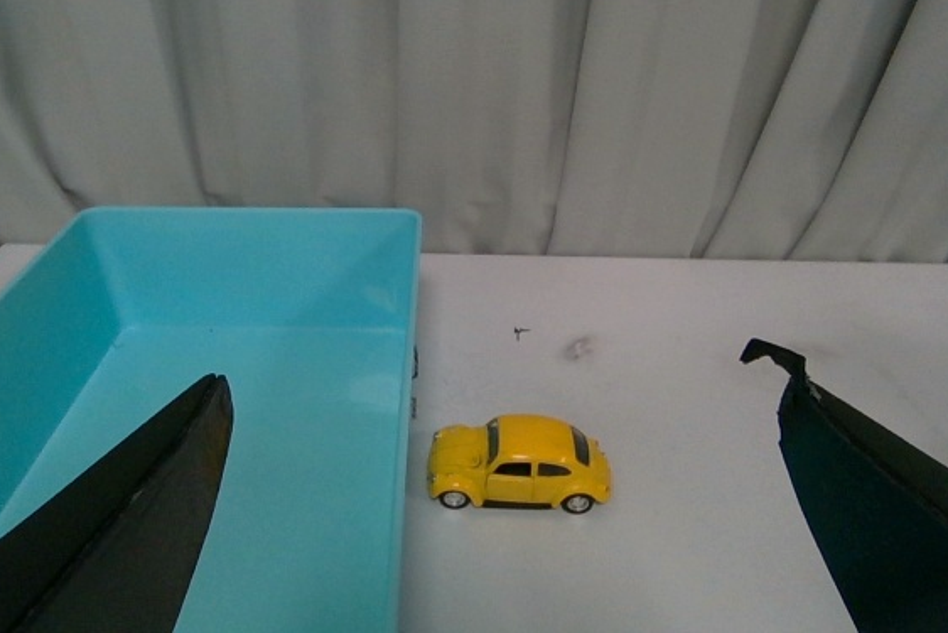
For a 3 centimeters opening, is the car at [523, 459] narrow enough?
nope

